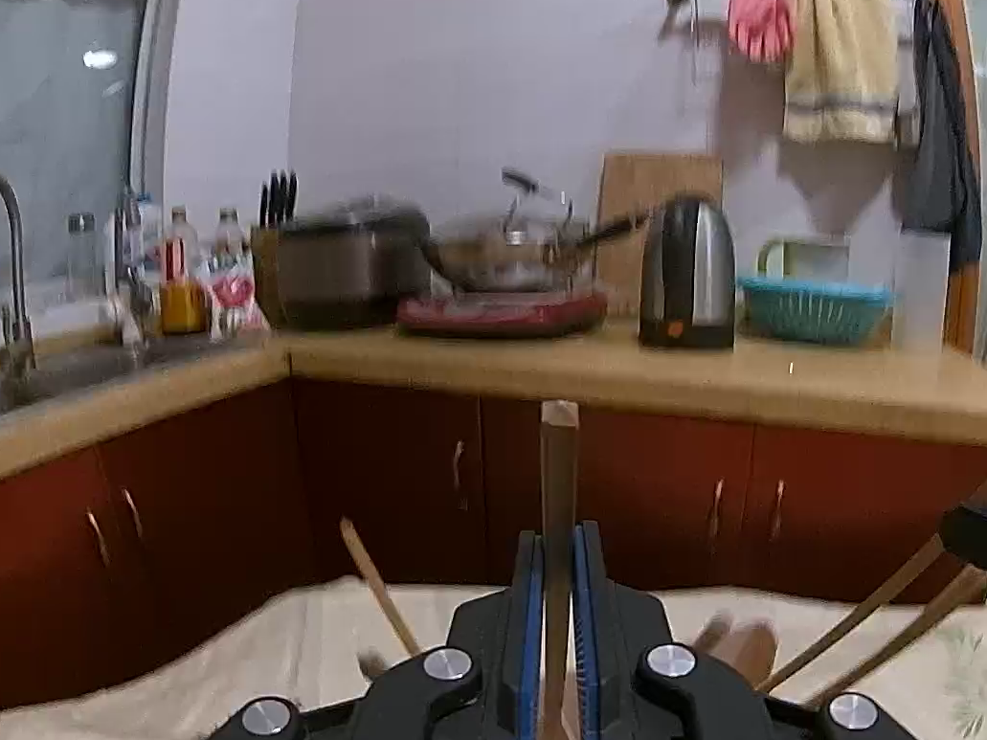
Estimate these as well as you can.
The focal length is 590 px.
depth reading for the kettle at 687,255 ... 79.2cm
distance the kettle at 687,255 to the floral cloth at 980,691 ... 65.3cm
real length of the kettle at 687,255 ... 21.8cm
